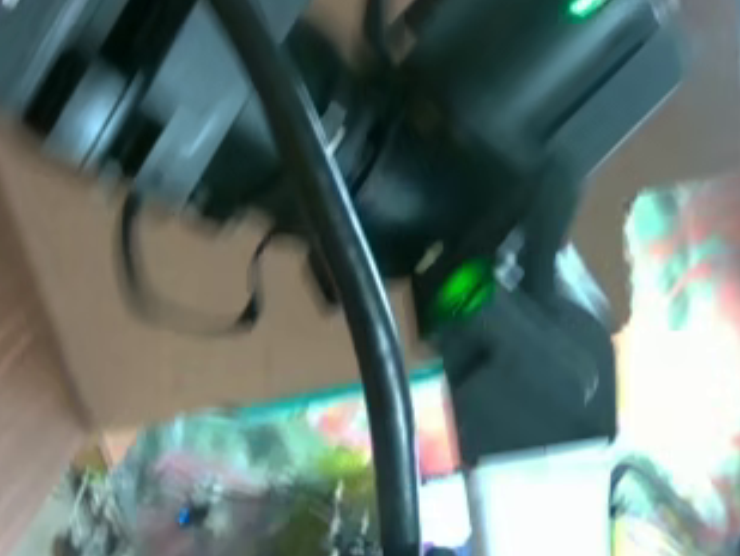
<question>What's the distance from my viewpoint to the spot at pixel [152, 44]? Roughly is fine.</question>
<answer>I'd say 17 cm.</answer>
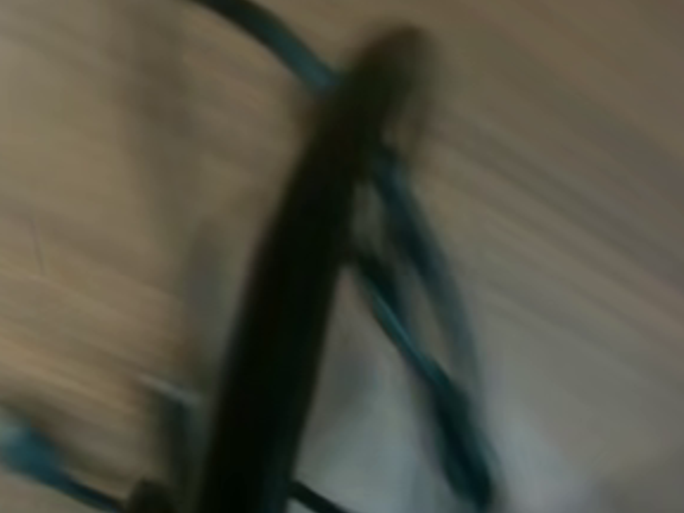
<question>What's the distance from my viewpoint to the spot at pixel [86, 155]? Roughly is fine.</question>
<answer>I'd say 24 cm.</answer>
